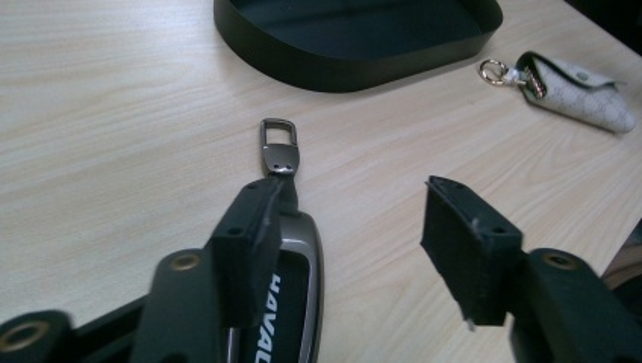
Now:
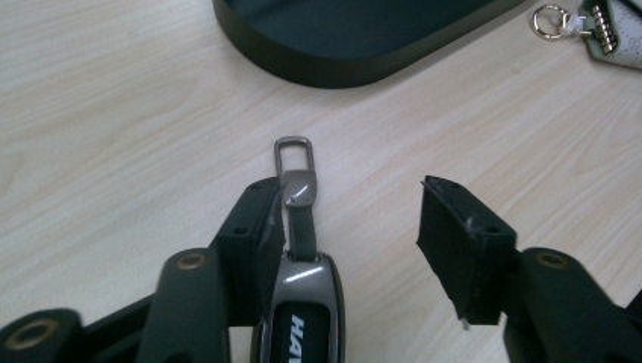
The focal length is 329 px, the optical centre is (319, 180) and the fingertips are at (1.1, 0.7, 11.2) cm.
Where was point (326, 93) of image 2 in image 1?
[309, 93]
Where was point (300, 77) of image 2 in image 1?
[287, 76]
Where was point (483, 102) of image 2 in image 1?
[446, 120]
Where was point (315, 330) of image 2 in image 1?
[292, 285]
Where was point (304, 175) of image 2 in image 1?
[287, 148]
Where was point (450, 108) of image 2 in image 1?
[418, 120]
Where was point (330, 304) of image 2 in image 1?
[310, 258]
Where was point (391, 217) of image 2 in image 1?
[367, 198]
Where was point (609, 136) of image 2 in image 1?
[550, 160]
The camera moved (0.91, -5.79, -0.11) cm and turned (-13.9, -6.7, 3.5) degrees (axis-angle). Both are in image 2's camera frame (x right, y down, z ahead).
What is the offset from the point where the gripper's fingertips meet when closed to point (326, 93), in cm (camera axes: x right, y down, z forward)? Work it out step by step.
In image 1: (309, 93)
Lens distortion: small
Without the rotation = (309, 93) rotated by (13.9, 6.7, -3.5) degrees = (340, -1)
Shift in y = -1 - 93 = -94 px
Pixels from centre = -1 - 180 = -181 px
Depth = (focal length * move down - pixels from centre * move ahead) / shift = (329 * (-5.79) - (-181) * (-0.11)) / (-94) = (-1904.91 - 19.91) / (-94) = -1924.82 / (-94) = 20.5 cm
Right of the camera = (x - centre x) * depth / focal length = (326 - 319) * 20.5 / 329 = 0.4 cm
Down from the camera = (y - centre y) * depth / focal length = (93 - 180) * 20.5 / 329 = -5.4 cm
From the fingertips = (right, down, depth) - fingertips = (0.4, -5.4, 20.5) - (1.1, 0.7, 11.2) = (-0.7, -6.1, 9.3) cm
Between the fingers? no
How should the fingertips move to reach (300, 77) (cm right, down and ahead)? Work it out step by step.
In image 1: (287, 76)
Lens distortion: small
Without the rotation = (287, 76) rotated by (13.9, 6.7, -3.5) degrees = (315, -19)
Shift in y = -19 - 77 = -96 px
Pixels from centre = -19 - 180 = -199 px
Depth = (focal length * move down - pixels from centre * move ahead) / shift = (329 * (-5.79) - (-199) * (-0.11)) / (-96) = (-1904.91 - 21.89) / (-96) = -1926.8 / (-96) = 20.1 cm
Right of the camera = (x - centre x) * depth / focal length = (300 - 319) * 20.1 / 329 = -1.2 cm
Down from the camera = (y - centre y) * depth / focal length = (77 - 180) * 20.1 / 329 = -6.3 cm
From the fingertips = (right, down, depth) - fingertips = (-1.2, -6.3, 20.1) - (1.1, 0.7, 11.2) = (-2.3, -7.0, 8.9) cm
Between the fingers? no
